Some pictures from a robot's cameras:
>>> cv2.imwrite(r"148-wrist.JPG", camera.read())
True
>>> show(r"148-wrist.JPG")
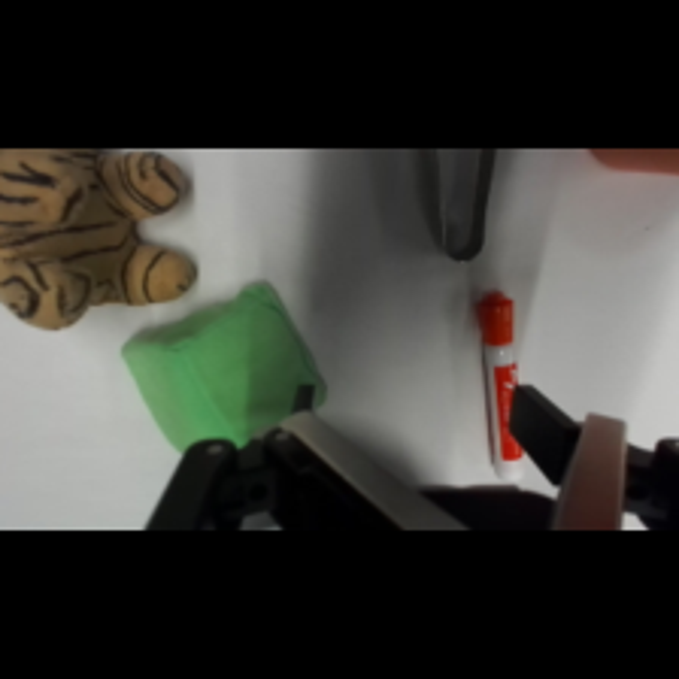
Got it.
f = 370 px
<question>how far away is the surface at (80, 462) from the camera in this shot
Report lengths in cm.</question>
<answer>25.3</answer>
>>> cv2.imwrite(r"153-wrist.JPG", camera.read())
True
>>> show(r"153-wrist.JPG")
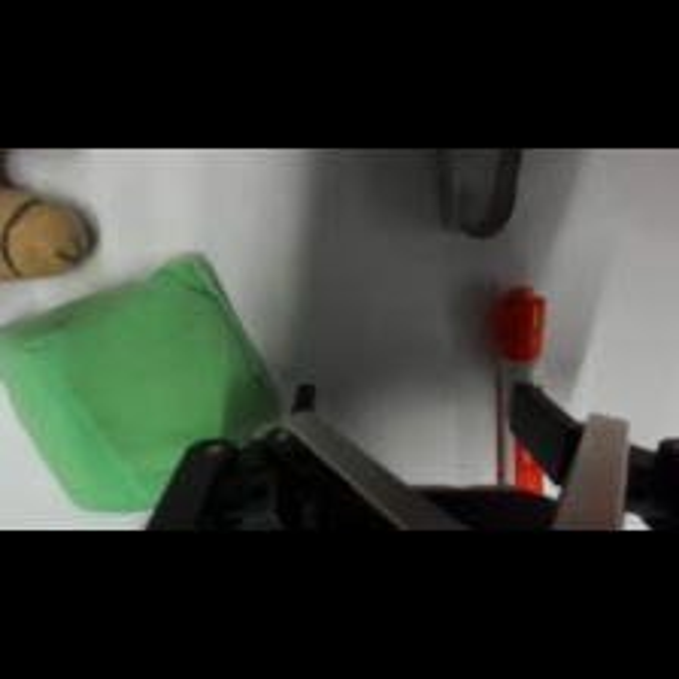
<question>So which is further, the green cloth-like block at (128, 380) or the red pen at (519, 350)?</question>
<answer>red pen</answer>
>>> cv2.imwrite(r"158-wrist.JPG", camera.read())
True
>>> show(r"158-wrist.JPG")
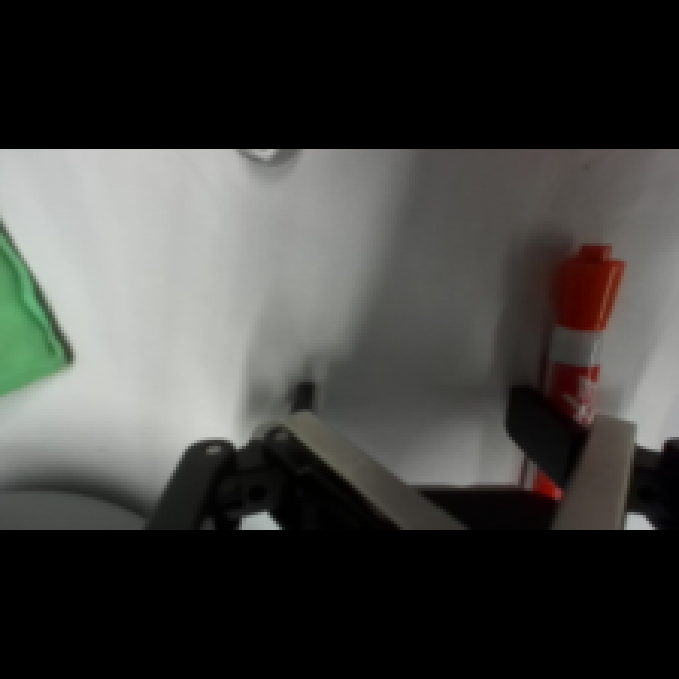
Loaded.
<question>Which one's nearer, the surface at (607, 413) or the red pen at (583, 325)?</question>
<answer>red pen at (583, 325)</answer>
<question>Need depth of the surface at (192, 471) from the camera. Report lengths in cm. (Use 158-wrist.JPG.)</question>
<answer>9.2</answer>
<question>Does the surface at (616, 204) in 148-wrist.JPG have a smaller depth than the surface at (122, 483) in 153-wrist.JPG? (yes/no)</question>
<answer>No.</answer>
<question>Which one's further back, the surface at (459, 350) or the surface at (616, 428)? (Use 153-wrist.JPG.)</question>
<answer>surface at (459, 350)</answer>
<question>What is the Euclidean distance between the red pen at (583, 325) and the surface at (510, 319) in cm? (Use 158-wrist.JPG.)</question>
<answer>2.4</answer>
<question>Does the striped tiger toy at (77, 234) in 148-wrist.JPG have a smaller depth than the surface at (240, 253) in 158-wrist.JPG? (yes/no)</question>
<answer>No.</answer>
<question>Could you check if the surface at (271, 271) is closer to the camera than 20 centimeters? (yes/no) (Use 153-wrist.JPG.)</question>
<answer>Yes.</answer>
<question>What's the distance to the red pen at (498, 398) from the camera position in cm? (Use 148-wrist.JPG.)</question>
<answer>22.8</answer>
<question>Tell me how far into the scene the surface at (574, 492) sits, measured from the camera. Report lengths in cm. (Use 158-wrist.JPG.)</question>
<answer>7.9</answer>
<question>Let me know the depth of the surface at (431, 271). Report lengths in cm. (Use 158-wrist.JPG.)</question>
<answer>13.5</answer>
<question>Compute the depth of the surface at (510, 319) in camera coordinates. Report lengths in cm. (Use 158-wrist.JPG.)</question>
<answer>14.0</answer>
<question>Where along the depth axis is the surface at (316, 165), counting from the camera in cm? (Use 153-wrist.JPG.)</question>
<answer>13.8</answer>
